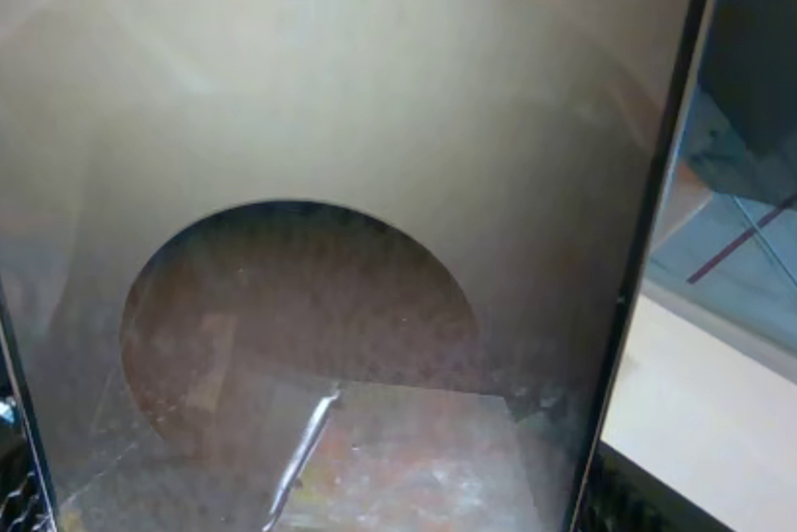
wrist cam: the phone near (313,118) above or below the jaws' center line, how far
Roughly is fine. 5 cm up.
